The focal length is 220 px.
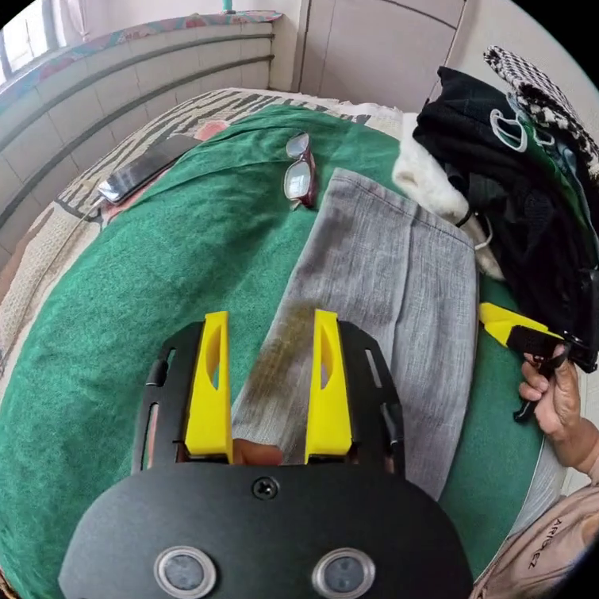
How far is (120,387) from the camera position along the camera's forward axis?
15.8 centimetres

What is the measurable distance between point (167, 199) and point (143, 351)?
0.636 feet

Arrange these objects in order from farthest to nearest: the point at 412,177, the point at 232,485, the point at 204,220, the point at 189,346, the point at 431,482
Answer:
1. the point at 412,177
2. the point at 204,220
3. the point at 431,482
4. the point at 189,346
5. the point at 232,485

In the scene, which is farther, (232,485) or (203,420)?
(203,420)

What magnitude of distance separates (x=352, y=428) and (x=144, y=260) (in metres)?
0.25

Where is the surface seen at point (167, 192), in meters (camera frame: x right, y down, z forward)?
(-0.170, -0.147, 0.247)

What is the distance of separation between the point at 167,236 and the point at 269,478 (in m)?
0.26

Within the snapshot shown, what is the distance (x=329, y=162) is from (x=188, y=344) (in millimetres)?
371

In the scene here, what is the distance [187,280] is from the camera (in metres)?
0.21

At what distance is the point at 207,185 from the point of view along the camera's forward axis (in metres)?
0.26

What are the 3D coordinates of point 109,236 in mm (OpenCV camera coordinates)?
(-234, -86, 212)

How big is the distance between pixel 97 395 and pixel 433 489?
0.35 metres

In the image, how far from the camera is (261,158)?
0.30 meters

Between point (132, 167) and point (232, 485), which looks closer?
point (232, 485)

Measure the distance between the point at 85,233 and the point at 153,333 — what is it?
21.9 centimetres

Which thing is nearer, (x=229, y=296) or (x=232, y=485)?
(x=232, y=485)

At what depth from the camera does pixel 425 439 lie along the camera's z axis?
0.18 m

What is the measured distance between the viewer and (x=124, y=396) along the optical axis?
0.515ft

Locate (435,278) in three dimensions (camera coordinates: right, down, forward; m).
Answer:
(0.161, -0.027, 0.242)

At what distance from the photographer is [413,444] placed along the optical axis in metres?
0.17

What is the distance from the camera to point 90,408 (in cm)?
13.9

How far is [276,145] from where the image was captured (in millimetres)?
326

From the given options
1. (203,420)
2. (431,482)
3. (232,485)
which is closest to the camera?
(232,485)
